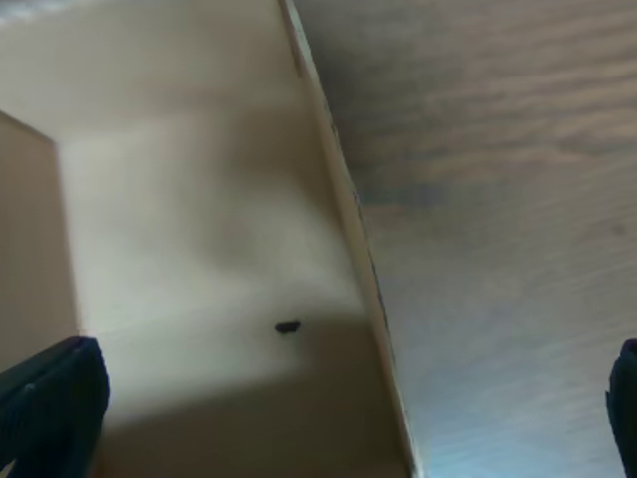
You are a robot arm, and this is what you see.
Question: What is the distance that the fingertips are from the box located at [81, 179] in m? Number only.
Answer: 0.226

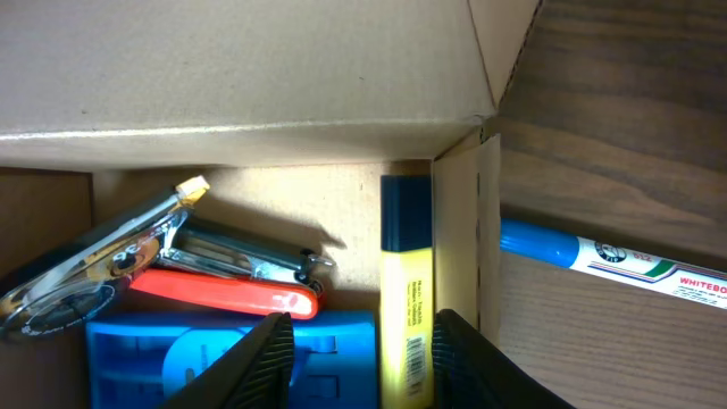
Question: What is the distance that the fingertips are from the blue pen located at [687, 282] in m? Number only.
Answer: 0.153

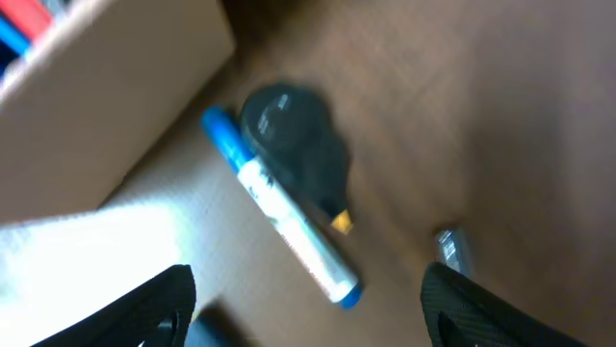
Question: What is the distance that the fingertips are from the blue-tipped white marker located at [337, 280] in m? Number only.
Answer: 0.089

